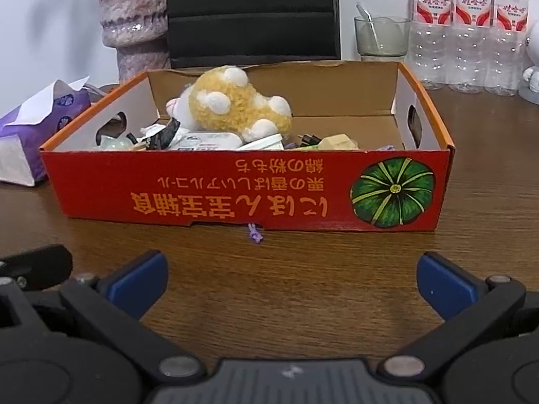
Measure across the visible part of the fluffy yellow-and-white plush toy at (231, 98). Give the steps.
True size ≈ 5.9 cm
Endpoints: (225, 131), (238, 68)
Size in the image = √((238 - 225)² + (131 - 68)²) = 64 px
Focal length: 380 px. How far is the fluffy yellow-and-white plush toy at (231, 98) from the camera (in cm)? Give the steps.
Depth = focal length · true size / size in the image = 380 · 5.9 / 64 = 35.0 cm
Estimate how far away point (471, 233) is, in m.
0.27
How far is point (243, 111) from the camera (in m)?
0.34
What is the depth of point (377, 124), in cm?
44.6
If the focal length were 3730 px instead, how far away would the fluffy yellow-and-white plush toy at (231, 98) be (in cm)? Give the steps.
Depth = focal length · true size / size in the image = 3730 · 5.9 / 64 = 343.9 cm
